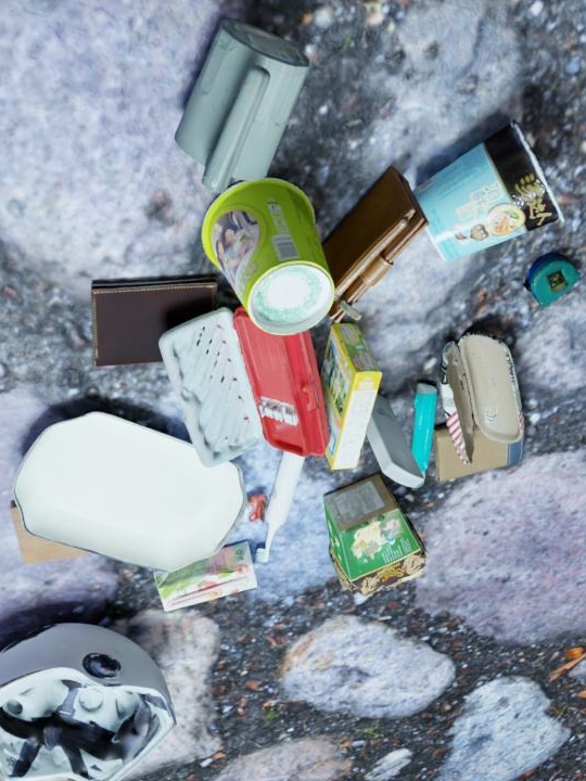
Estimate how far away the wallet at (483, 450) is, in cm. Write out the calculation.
Endpoints: (432, 452), (521, 459)
Physical span ≈ 11.2 cm
Span in pixels = √((521 − 432)² + (459 − 452)²) = 89 px
Focal length ≈ 1000 px
Distance = focal length × physical span ÷ span in pixels = 1000 × 11.2 ÷ 89 = 125.8 cm
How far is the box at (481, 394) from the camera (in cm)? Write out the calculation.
Endpoints: (467, 333), (495, 467)
Physical span ≈ 15.8 cm
Span in pixels = √((495 − 467)² + (467 − 333)²) = 137 px
Distance = focal length × physical span ÷ span in pixels = 1000 × 15.8 ÷ 137 = 115.3 cm
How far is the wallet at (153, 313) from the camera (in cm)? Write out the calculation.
Endpoints: (92, 305), (216, 305)
Physical span ≈ 12.3 cm
Span in pixels = 216 − 92 = 124 px
Distance = focal length × physical span ÷ span in pixels = 1000 × 12.3 ÷ 124 = 99.2 cm
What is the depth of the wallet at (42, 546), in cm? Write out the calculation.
Endpoints: (12, 504), (88, 554)
Physical span ≈ 10.4 cm
Span in pixels = √((88 − 12)² + (554 − 504)²) = 91 px
Distance = focal length × physical span ÷ span in pixels = 1000 × 10.4 ÷ 91 = 114.3 cm
